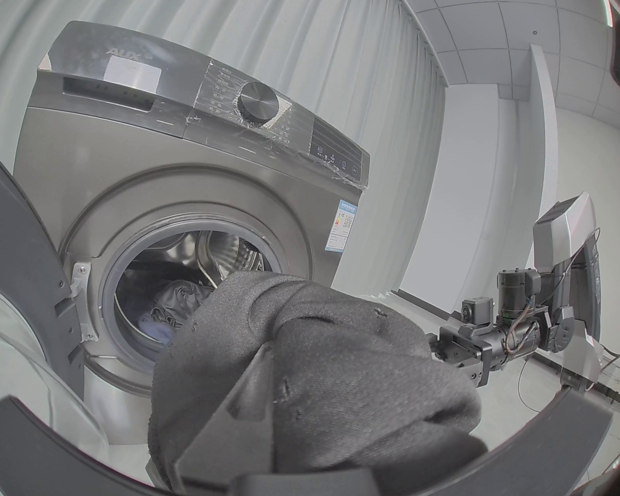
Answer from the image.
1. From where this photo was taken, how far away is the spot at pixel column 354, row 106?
Around 103.9 centimeters.
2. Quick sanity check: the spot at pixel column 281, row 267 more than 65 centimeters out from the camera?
No.
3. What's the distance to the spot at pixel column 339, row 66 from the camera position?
Around 88.6 centimeters.
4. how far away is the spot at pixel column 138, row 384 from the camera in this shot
Around 26.0 centimeters.
